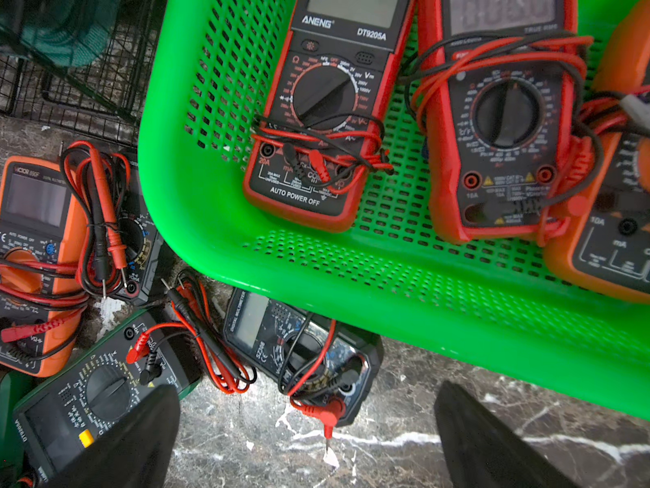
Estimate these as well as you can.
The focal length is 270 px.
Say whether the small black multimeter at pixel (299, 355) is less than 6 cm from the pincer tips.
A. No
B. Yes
A
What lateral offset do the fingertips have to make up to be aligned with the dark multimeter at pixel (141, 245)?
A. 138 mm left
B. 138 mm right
A
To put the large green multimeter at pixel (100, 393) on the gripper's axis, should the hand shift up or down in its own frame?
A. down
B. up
A
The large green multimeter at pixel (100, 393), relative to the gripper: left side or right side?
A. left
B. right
A
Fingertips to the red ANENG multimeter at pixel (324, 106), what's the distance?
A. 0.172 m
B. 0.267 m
A
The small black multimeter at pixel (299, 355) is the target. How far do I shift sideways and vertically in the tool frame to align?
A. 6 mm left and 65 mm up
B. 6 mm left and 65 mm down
B
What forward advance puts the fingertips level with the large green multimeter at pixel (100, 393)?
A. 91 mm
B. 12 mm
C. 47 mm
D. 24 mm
A
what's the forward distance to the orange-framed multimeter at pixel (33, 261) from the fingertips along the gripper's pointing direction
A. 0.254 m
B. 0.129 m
B
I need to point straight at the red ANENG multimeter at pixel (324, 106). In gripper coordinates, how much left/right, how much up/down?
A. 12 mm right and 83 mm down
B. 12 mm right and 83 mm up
B
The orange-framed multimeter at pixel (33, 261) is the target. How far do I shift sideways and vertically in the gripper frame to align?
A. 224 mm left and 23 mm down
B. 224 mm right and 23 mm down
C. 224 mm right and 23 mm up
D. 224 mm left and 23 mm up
A
